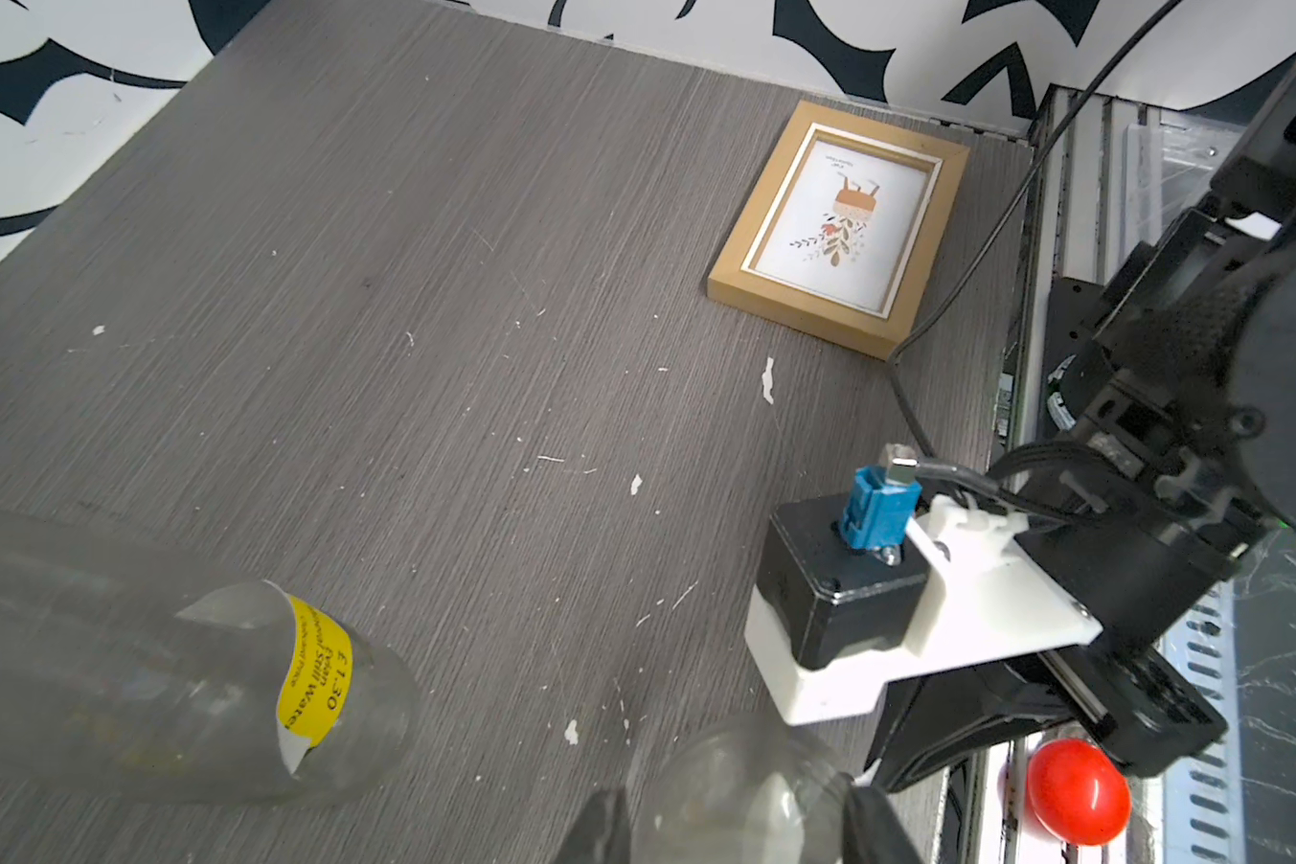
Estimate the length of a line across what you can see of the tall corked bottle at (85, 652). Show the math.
Physical span ≈ 6.7 cm
Endpoints: (56, 783), (112, 539)
Span in pixels = √((112 − 56)² + (783 − 539)²) = 250 px
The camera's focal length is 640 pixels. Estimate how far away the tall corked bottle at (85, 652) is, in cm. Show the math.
Depth = focal length × physical span / span in pixels = 640 × 6.7 / 250 = 17.2 cm
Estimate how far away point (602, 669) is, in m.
0.349
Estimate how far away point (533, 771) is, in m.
0.327
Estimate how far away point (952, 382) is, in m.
0.434
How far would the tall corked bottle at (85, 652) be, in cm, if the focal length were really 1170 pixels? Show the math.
Depth = focal length × physical span / span in pixels = 1170 × 6.7 / 250 = 31.4 cm
